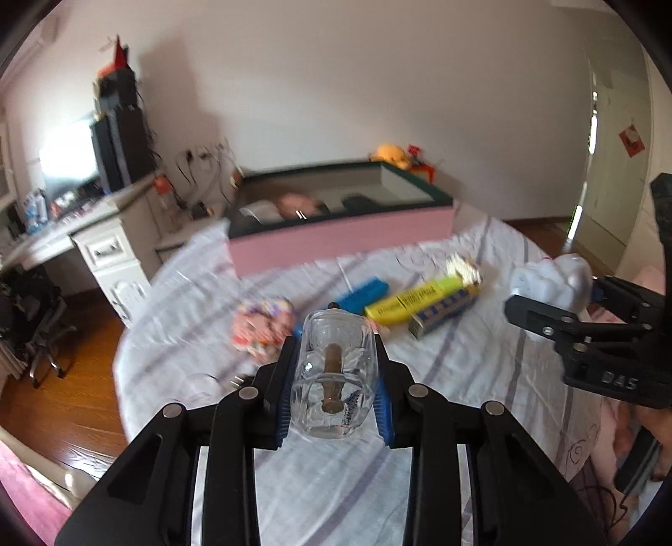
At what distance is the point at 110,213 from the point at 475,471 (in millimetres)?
1077

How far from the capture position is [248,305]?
211mm

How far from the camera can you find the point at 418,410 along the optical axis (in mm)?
68

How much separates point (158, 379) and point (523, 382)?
292mm

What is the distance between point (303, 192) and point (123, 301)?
1.006 metres

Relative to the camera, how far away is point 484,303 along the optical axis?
218 millimetres

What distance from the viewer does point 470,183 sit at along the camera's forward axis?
4.992ft

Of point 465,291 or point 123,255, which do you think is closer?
point 465,291

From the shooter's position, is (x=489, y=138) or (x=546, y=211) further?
(x=546, y=211)

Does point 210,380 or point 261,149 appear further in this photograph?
point 261,149

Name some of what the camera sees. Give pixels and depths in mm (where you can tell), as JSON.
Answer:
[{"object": "pink box", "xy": [340, 240], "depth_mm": 285}, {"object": "yellow box", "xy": [414, 309], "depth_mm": 209}, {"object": "clear glass bottle", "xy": [334, 378]}, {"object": "patterned pouch", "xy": [263, 326], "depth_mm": 191}, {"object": "blue block", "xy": [363, 294], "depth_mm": 228}]

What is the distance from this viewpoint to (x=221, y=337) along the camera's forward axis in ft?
0.676

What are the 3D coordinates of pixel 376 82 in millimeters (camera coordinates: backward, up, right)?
(-1066, 1017, 246)

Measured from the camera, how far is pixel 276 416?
69 millimetres

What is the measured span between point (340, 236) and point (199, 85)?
1.256 m

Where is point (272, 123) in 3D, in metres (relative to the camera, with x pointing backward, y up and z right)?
(-1.104, 0.759, -0.283)

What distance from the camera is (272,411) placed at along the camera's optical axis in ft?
0.231

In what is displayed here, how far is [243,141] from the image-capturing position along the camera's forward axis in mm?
1123
